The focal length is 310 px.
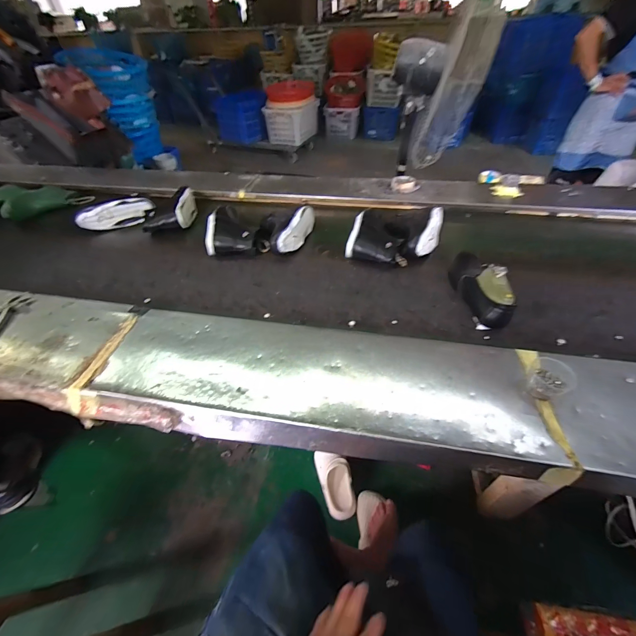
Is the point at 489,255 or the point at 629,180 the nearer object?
the point at 489,255

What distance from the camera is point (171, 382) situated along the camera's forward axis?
0.577 metres

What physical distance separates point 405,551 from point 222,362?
1.578 ft

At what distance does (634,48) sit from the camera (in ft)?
4.888

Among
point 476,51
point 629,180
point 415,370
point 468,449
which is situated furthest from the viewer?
point 629,180

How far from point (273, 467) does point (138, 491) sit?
49.4cm

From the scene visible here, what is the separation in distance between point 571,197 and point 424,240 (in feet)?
2.310

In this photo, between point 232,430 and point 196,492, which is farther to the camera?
point 196,492

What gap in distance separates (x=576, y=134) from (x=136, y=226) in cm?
235.0

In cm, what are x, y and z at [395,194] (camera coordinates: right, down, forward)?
(29.7, -47.4, 117.0)

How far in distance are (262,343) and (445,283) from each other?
0.505 m

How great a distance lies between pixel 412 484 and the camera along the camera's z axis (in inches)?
44.02

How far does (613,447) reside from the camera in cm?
46.1

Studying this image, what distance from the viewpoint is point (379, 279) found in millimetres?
853

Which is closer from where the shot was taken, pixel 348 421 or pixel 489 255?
pixel 348 421

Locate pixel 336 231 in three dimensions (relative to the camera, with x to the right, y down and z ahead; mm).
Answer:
(63, -296, 1045)

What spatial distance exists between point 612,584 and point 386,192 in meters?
1.330

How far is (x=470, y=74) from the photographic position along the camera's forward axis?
38.27 inches

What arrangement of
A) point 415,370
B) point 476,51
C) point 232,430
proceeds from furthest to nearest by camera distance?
point 476,51
point 415,370
point 232,430

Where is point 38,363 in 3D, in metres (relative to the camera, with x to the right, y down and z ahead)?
(-0.548, 0.090, 0.599)

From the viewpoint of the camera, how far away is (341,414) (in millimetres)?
513

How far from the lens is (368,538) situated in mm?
900

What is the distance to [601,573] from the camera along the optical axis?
816 millimetres
